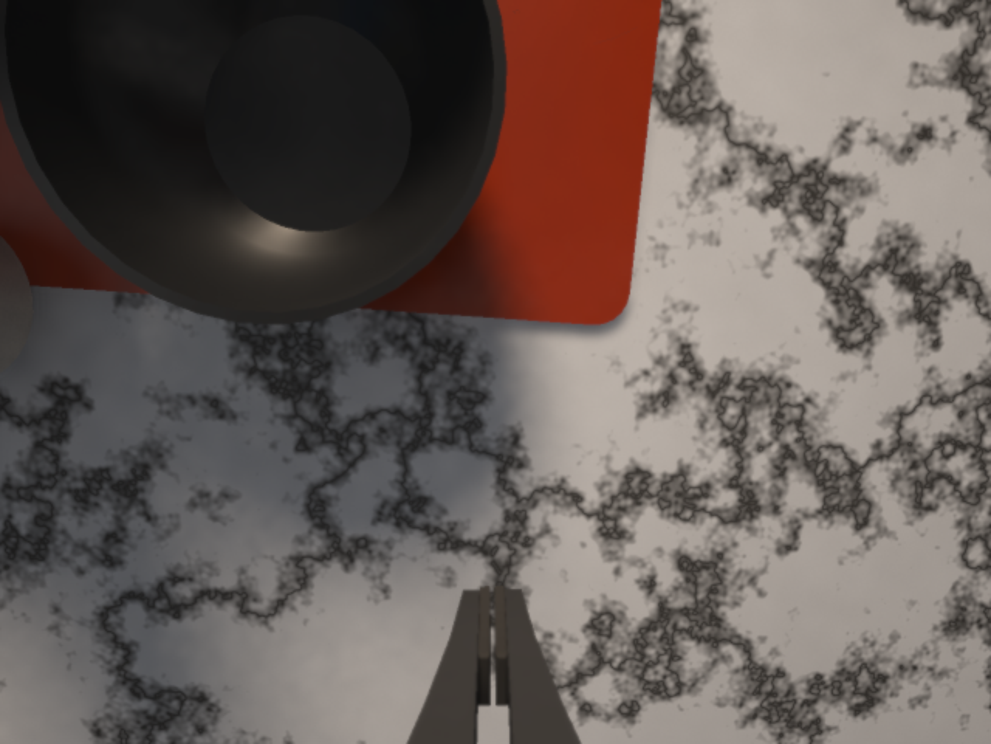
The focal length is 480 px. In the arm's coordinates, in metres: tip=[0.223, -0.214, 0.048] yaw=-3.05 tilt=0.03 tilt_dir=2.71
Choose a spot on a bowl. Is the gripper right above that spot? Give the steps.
Bowl: at (257, 140)
Where the gripper would land: (487, 496)
Error right in the image ≈ -0.066 m
Error up in the image ≈ 0.114 m
Image right, in the arm's axes = (cos(yaw), sin(yaw)) = (cos(-3.05), sin(-3.05)) = (-0.996, -0.091)
Image up, in the arm's axes = (-sin(yaw), cos(yaw)) = (0.091, -0.996)
Move = error right · image right + error up · image up = -0.066 · (-0.996, -0.091) + 0.114 · (0.091, -0.996) = (0.076, -0.108) m
New position = tip + move = (0.223, -0.214) + (0.076, -0.108) = (0.299, -0.322) m
Length of the move = √(0.076² + (-0.108)²) = 0.132 m
Lined up (within 0.02 m)? 0.132 ≥ 0.02, so no
